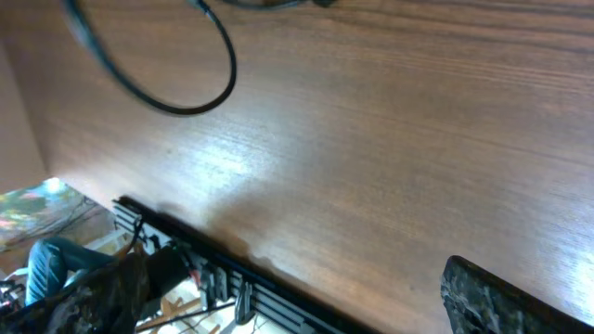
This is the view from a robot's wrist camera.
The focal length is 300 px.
I'd like the distance from the camera to the spot at pixel (x=290, y=232).
A. 52 cm
B. 37 cm
C. 26 cm
D. 19 cm
Answer:
B
Quick one: depth of the spot at pixel (x=169, y=68)?
A. 5 cm
B. 10 cm
C. 39 cm
D. 20 cm
Answer:
C
Depth reading at the spot at pixel (x=567, y=32)?
A. 40 cm
B. 8 cm
C. 18 cm
Answer:
C
Depth estimate for the spot at pixel (x=375, y=274), please.
A. 247 cm
B. 32 cm
C. 64 cm
D. 125 cm
Answer:
B
If I'm looking through this camera, how far away is the spot at pixel (x=380, y=315)?
A. 67 cm
B. 34 cm
C. 134 cm
Answer:
B
Is it the spot at pixel (x=141, y=119) or the spot at pixel (x=26, y=109) that's closer to the camera?
A. the spot at pixel (x=26, y=109)
B. the spot at pixel (x=141, y=119)
Answer:
B
